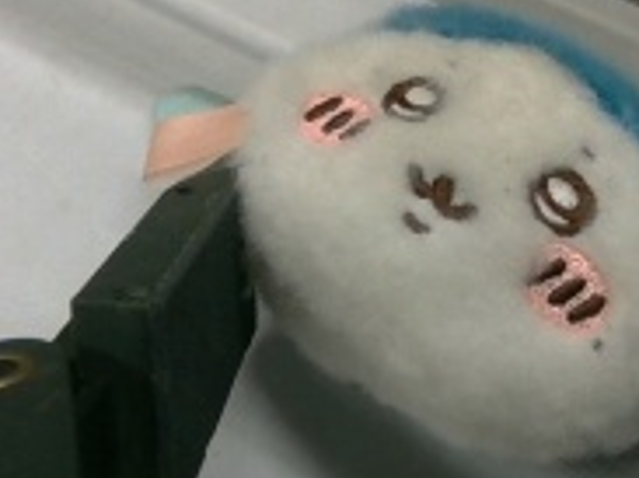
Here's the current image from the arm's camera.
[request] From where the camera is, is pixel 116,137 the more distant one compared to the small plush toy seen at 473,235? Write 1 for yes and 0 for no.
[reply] 1
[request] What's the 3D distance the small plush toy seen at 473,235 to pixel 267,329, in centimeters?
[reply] It's about 5 centimeters.
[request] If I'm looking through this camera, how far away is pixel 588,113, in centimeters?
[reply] The camera is 7 centimeters from pixel 588,113.
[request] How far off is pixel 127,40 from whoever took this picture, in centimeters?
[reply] Close to 13 centimeters.
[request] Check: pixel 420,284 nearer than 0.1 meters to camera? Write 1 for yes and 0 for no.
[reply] 1
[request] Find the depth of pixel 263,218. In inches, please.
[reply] Roughly 3 inches from the viewpoint.
